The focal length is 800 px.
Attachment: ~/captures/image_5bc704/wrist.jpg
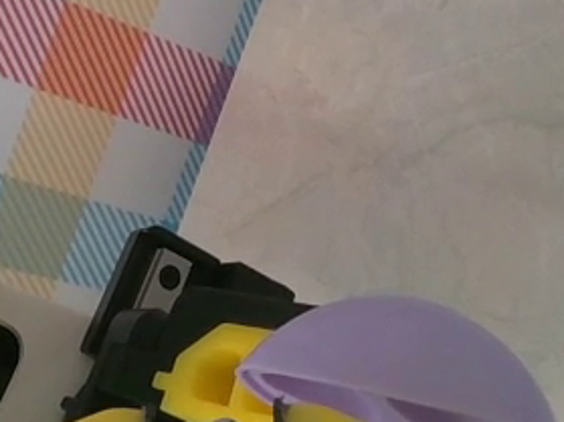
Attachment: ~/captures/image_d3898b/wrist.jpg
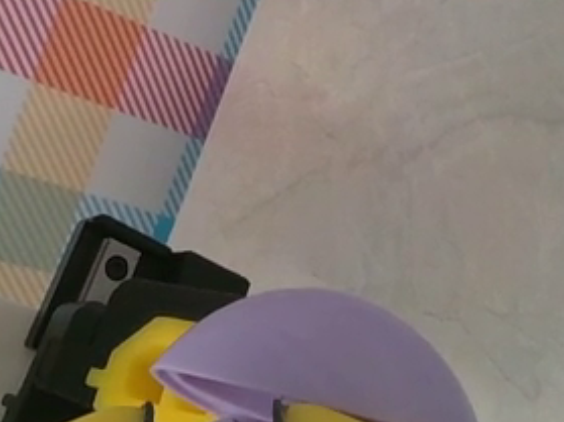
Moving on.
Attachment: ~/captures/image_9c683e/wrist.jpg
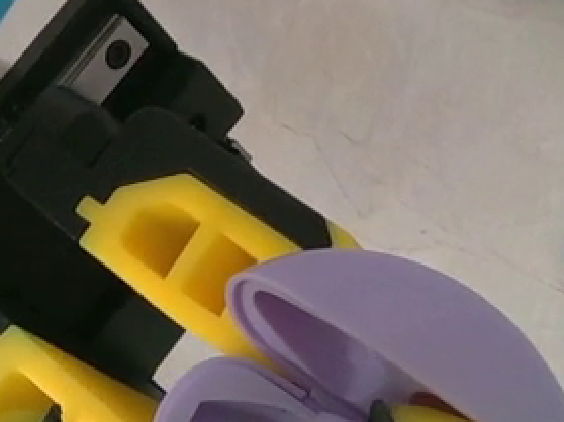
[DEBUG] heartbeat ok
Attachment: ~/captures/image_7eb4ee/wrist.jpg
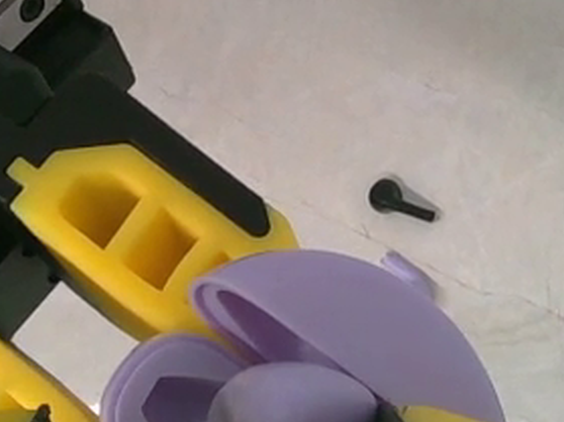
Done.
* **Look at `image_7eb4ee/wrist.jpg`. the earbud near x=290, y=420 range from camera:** 9 centimeters
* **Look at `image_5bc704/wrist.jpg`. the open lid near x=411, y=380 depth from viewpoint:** 11 centimeters
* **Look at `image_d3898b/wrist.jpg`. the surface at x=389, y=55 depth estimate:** 56 centimeters
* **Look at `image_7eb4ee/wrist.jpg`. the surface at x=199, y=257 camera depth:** 12 centimeters
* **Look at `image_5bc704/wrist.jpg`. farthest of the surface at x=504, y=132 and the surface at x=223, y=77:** the surface at x=223, y=77
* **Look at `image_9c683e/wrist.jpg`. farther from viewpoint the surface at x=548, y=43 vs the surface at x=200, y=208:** the surface at x=548, y=43
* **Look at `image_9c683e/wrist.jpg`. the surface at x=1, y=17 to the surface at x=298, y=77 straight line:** 41 centimeters
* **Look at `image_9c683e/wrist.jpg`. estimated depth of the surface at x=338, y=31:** 49 centimeters
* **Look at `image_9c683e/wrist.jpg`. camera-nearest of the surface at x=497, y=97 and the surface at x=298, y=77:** the surface at x=497, y=97
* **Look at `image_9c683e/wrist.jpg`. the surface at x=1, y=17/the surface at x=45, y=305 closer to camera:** the surface at x=45, y=305
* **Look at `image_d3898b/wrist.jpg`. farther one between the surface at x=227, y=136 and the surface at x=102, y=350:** the surface at x=227, y=136
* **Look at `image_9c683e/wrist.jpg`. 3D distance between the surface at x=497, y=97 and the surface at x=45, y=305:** 32 centimeters
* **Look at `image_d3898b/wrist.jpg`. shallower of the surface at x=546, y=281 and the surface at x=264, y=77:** the surface at x=546, y=281
